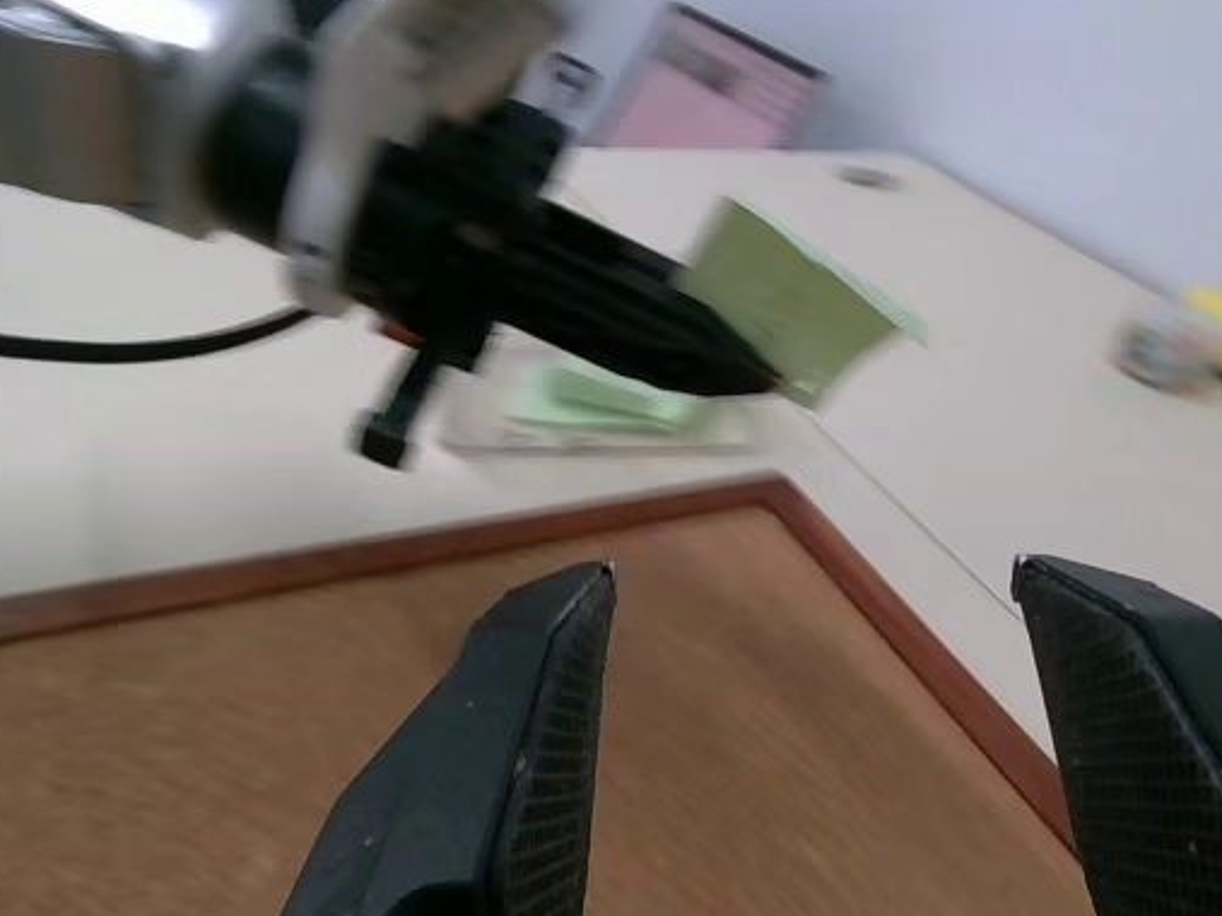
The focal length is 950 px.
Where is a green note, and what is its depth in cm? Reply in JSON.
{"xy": [801, 309], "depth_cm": 22.4}
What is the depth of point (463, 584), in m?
0.304
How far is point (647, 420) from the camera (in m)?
0.404
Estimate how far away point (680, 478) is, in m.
0.387
